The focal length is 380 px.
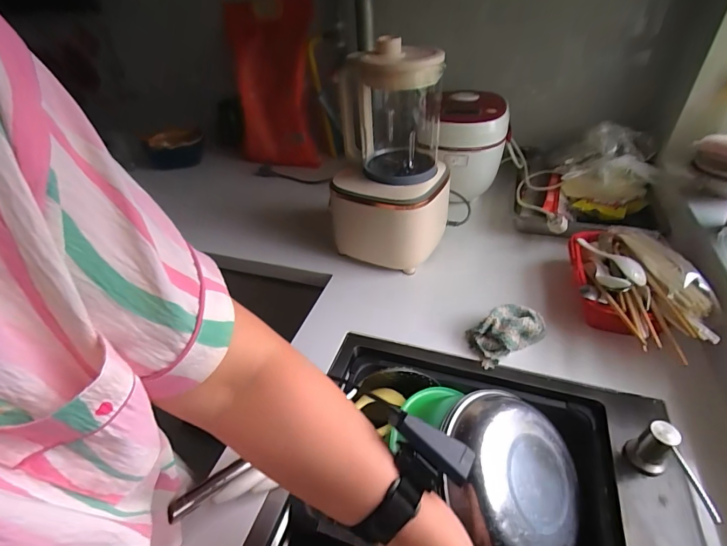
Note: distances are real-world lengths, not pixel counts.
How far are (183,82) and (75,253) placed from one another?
150.5 centimetres

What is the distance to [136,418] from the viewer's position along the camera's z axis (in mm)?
231

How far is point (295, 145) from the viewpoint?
1224mm

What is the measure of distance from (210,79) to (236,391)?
139.8cm

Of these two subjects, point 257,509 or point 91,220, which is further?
point 257,509

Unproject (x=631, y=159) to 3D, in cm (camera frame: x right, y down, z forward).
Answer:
(55.3, -23.3, 79.0)

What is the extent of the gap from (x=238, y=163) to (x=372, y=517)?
46.75 inches

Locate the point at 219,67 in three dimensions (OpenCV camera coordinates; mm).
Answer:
(-490, -697, 1302)

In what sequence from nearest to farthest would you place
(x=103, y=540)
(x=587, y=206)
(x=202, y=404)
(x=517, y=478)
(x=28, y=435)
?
(x=28, y=435)
(x=103, y=540)
(x=202, y=404)
(x=517, y=478)
(x=587, y=206)

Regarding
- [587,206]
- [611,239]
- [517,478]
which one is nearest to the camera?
[517,478]

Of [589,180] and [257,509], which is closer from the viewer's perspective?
[257,509]

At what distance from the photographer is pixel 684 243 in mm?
704

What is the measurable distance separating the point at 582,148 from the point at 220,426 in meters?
0.971

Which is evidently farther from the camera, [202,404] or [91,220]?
[202,404]

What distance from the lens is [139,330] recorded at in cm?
22.2

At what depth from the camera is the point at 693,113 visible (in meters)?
0.785

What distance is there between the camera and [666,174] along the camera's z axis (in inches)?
30.38

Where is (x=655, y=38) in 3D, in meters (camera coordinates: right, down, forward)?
(0.784, -0.629, 1.028)

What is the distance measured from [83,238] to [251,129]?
1234mm

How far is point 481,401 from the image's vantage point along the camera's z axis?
489 millimetres

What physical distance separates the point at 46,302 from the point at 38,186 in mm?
55

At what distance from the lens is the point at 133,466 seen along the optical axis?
24.5cm

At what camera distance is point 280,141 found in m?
1.245
